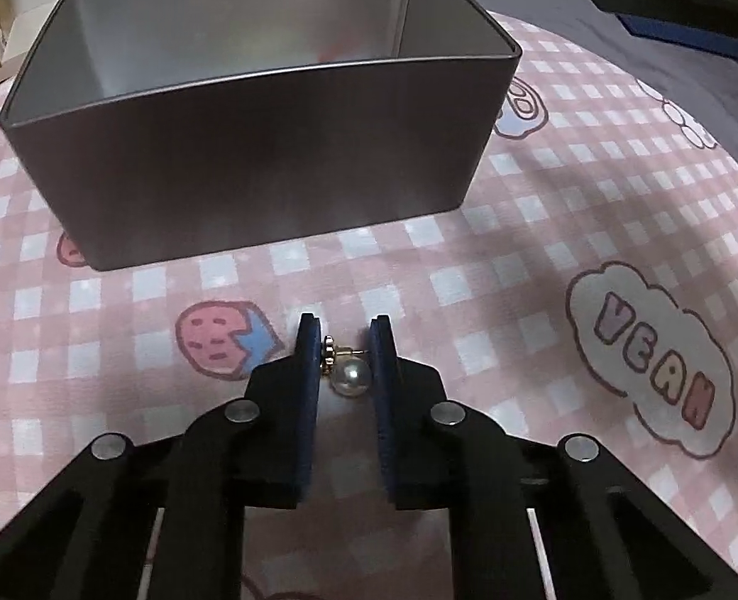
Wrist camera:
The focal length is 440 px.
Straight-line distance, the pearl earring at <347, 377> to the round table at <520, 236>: 8.3 cm.
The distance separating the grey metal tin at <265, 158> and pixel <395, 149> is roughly 3.7 cm.
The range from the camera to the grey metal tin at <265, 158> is 10.8 cm.
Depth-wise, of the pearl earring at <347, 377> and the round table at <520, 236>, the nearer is the pearl earring.
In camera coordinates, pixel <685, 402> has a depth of 13.1 cm.
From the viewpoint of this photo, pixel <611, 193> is 17.4 cm away.
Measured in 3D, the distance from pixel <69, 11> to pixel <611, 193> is 23.6 cm.
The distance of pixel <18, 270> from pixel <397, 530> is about 15.1 cm.
